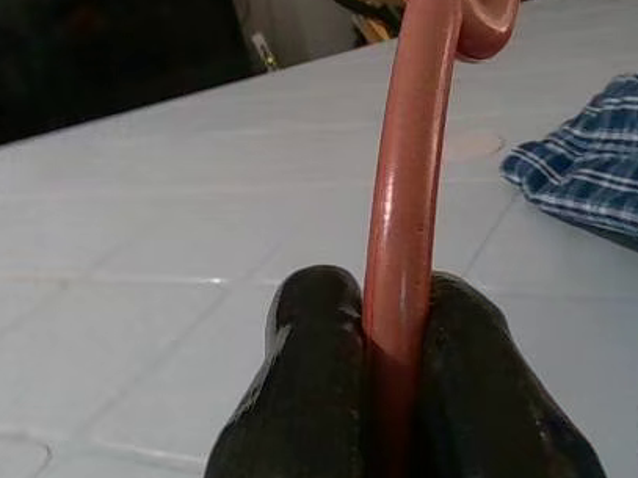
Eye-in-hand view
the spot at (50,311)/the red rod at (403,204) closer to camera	the red rod at (403,204)
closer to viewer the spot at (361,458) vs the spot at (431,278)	the spot at (361,458)
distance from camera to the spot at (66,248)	42.3 cm
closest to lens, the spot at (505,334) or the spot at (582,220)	the spot at (505,334)
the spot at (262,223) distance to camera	39.0 cm
